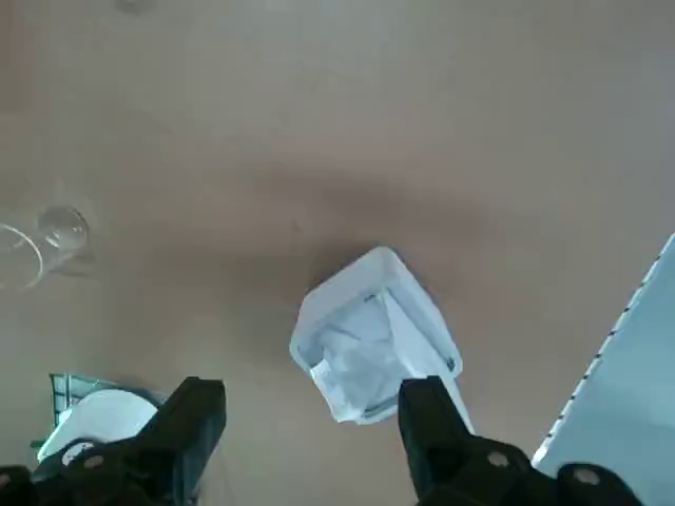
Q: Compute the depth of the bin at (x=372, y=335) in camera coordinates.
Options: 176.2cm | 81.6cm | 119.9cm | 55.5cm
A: 55.5cm
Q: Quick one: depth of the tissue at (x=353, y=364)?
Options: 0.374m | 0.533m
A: 0.533m
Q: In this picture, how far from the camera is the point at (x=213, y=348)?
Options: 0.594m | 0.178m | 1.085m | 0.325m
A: 0.594m
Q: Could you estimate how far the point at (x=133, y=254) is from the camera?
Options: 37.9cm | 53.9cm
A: 53.9cm
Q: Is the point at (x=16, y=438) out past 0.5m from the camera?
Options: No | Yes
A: Yes
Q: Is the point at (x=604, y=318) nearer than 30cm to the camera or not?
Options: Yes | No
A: No
